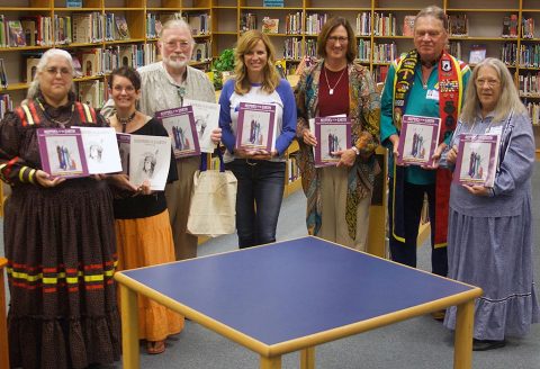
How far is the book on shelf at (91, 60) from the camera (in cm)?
814.1
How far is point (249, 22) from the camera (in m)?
11.086
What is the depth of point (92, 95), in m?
8.180
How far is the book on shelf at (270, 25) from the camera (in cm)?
1095.3
